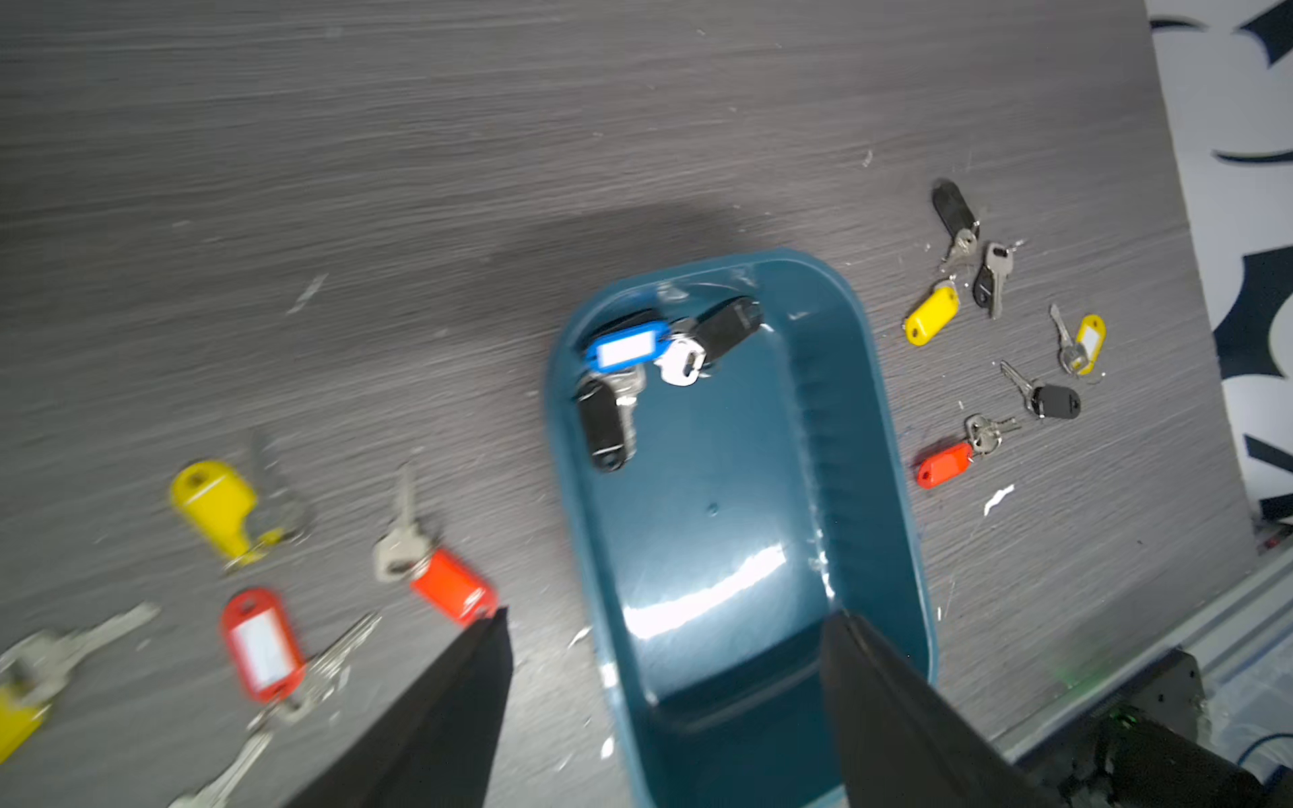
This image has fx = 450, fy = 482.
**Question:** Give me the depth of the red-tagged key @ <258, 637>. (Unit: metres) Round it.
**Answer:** 0.21

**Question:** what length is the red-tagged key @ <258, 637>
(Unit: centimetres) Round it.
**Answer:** 5

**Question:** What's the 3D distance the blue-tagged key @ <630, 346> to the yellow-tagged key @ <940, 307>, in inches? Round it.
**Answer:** 9

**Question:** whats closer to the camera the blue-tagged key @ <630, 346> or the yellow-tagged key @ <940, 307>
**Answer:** blue-tagged key

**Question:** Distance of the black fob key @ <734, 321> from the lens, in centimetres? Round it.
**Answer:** 26

